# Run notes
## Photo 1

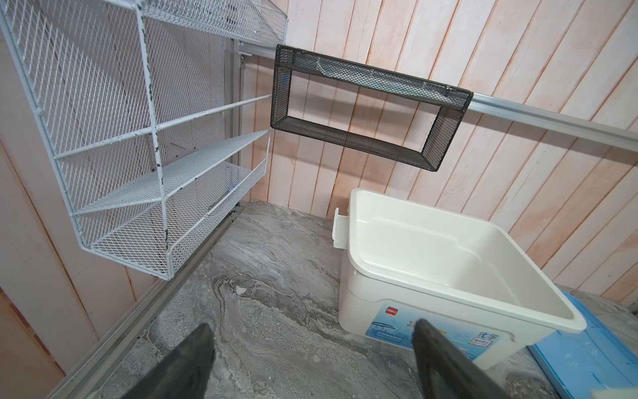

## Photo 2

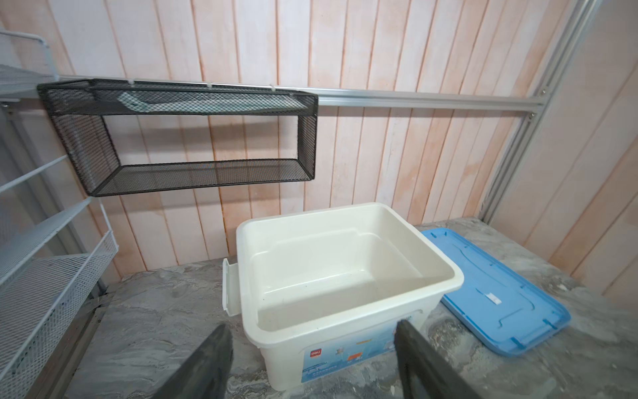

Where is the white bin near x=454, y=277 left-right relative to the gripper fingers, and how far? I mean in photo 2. Something like 216 mm right.
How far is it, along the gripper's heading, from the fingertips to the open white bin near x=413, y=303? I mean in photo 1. About 166 mm, forward only.
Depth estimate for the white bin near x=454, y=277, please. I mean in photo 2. About 333 mm from the camera.
